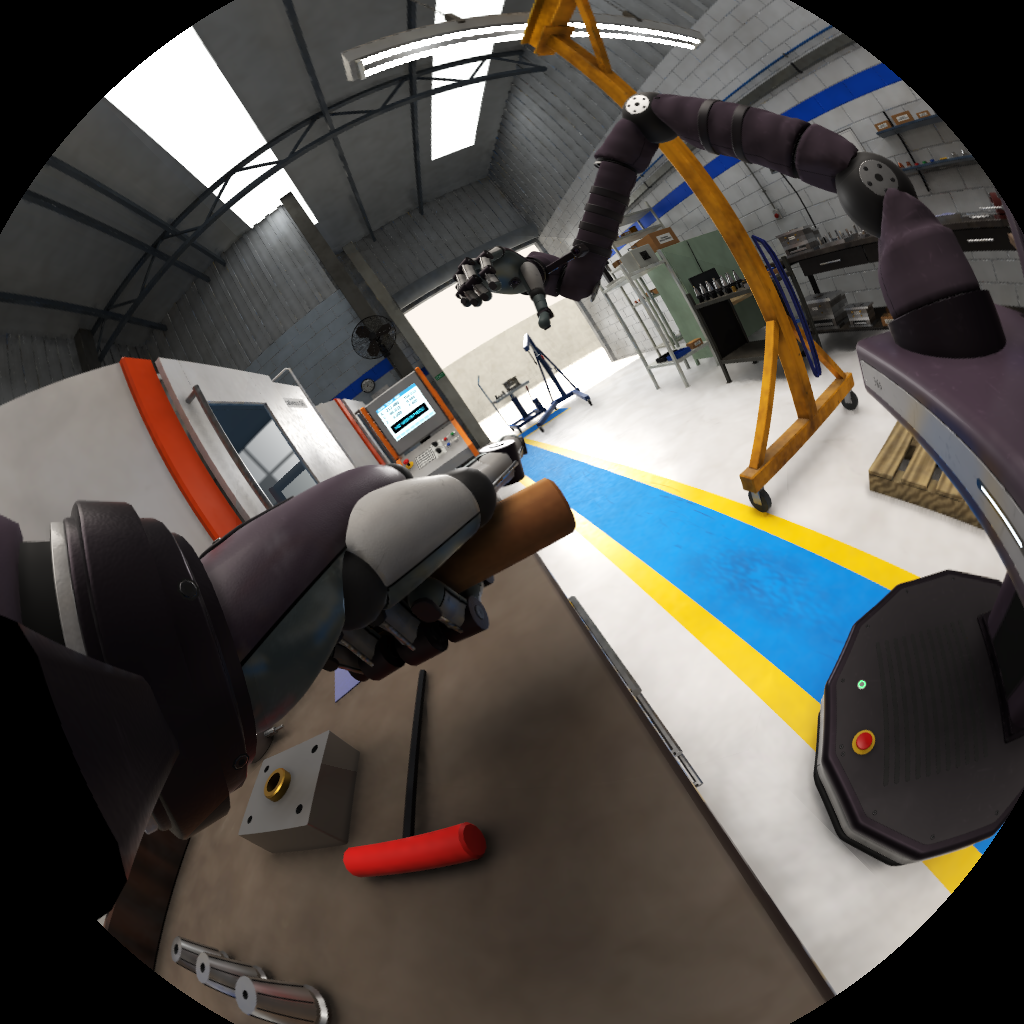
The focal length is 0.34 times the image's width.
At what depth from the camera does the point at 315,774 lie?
0.503 feet

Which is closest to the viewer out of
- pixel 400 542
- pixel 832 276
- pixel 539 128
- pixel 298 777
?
pixel 400 542

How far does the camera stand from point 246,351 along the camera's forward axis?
3.981 m

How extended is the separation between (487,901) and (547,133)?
767.9 centimetres

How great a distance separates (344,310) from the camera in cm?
414.5

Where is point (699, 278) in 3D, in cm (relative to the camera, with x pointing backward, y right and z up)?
(-277.0, 198.5, 247.2)

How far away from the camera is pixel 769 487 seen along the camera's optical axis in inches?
52.27

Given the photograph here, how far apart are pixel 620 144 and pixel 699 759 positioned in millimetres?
1299

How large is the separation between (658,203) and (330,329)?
16.902ft

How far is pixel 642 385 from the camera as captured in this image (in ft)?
13.965

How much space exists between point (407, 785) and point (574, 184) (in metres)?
7.402

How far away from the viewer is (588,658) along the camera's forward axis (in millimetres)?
177

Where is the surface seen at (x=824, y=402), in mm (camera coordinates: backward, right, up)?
(-1159, 1507, 528)

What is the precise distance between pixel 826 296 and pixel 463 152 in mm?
7487

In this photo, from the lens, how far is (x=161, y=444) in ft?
1.871

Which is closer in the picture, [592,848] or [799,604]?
[592,848]

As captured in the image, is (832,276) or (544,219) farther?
(544,219)

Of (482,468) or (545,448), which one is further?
(545,448)

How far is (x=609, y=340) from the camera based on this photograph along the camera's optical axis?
7522 mm

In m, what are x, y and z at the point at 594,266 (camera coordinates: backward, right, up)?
(-0.474, 0.137, 0.408)

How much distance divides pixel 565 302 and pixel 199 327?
15507mm

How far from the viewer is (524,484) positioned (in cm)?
354.4

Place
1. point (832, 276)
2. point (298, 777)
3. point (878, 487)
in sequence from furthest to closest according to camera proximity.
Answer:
point (832, 276)
point (878, 487)
point (298, 777)
